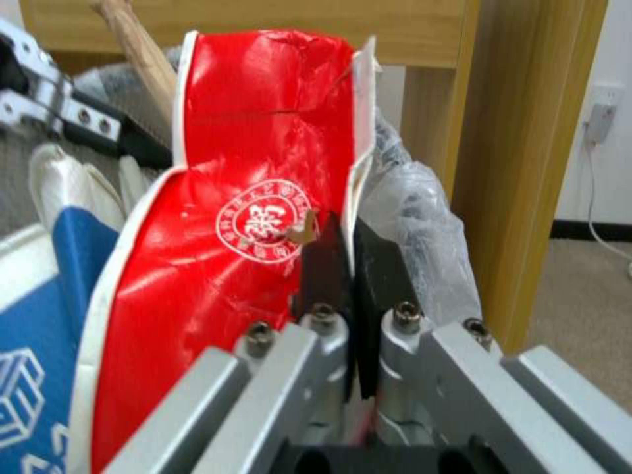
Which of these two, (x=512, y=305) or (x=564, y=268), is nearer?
(x=512, y=305)

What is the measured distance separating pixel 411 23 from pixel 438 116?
124 mm

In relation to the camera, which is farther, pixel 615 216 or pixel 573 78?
pixel 615 216

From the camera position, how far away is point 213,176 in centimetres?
15.4

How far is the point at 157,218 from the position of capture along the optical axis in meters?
0.14

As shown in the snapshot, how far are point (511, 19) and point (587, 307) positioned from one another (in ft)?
1.79

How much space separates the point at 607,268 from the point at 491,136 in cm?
63.2

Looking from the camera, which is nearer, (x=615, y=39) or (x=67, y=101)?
(x=67, y=101)

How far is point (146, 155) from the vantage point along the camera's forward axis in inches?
7.94

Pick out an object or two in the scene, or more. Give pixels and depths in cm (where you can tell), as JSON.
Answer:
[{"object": "red wrapper", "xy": [230, 237], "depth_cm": 13.9}, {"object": "white slipper", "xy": [62, 188], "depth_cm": 12.1}, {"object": "blue-white carton", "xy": [39, 342]}]

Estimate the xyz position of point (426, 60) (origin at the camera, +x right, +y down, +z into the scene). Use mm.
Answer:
(133, -163, 398)

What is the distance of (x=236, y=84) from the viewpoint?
0.16 meters

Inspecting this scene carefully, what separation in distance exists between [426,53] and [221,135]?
0.33m

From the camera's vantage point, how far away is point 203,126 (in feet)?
0.52

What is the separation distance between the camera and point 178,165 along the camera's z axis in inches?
6.12

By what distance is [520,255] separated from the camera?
43.0cm

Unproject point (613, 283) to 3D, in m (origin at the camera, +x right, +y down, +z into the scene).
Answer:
(0.736, 0.090, 0.800)

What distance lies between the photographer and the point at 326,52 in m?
0.16
